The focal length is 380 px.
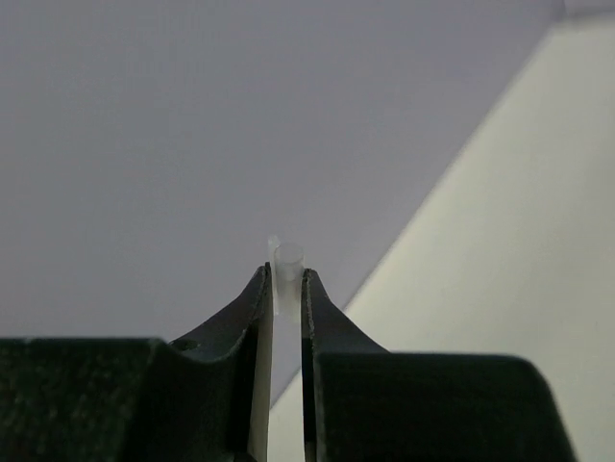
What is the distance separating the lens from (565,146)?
660 mm

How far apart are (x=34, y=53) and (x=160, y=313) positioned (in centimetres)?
34.2

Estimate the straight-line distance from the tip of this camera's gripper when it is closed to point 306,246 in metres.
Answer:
0.472

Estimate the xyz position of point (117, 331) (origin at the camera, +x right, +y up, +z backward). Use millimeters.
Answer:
(-258, -134, -512)

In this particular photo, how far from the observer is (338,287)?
2.255 feet

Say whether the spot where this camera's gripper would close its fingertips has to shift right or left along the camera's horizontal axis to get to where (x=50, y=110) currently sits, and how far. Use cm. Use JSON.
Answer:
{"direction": "left", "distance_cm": 26.7}

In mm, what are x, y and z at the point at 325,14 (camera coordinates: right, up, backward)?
(26, 300, -513)

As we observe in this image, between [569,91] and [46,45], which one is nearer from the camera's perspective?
[46,45]

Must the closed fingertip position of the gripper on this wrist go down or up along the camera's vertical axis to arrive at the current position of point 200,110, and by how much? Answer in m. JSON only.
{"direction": "up", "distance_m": 0.173}

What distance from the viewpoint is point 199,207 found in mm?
514

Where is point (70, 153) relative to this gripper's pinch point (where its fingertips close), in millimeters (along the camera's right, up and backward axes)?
(-260, 108, -272)

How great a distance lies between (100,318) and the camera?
0.495 m

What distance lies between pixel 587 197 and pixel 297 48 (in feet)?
1.647

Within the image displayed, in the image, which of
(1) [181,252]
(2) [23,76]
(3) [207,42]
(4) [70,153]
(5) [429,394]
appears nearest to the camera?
(5) [429,394]

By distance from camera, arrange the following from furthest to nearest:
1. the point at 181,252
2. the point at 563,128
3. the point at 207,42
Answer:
1. the point at 563,128
2. the point at 181,252
3. the point at 207,42

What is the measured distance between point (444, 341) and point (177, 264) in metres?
0.428

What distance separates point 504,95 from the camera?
74.4 cm

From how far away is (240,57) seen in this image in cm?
47.8

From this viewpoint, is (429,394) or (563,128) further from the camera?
(563,128)

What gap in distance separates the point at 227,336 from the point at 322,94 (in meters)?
0.521

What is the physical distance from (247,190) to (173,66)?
0.182 meters

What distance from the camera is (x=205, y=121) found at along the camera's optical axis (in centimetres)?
48.1

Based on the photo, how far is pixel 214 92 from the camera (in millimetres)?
476

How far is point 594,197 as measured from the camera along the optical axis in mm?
580

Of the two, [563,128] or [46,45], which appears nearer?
[46,45]

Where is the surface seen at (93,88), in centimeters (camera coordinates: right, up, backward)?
(-23.4, 16.0, -41.1)

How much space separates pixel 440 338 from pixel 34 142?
2.002 feet
